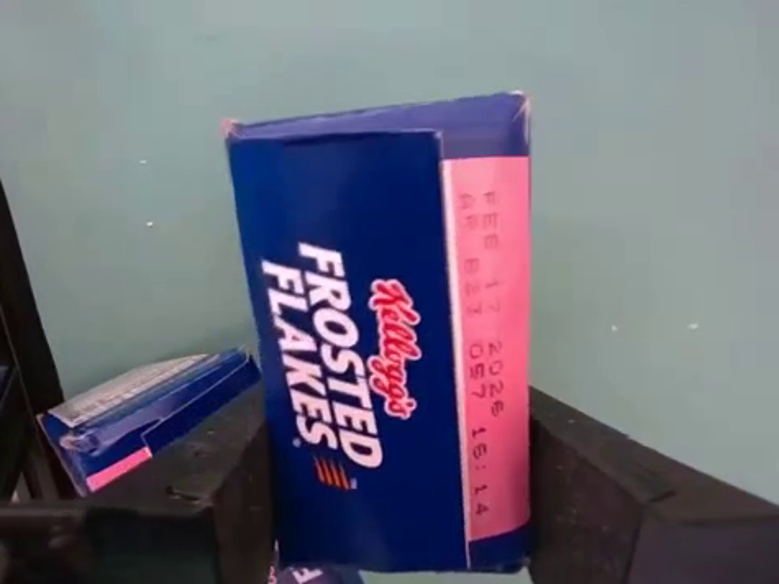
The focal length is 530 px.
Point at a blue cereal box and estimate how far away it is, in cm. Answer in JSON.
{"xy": [381, 191], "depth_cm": 6.7}
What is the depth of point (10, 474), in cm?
20.6
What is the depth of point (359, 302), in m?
0.07
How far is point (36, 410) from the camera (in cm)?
21.7
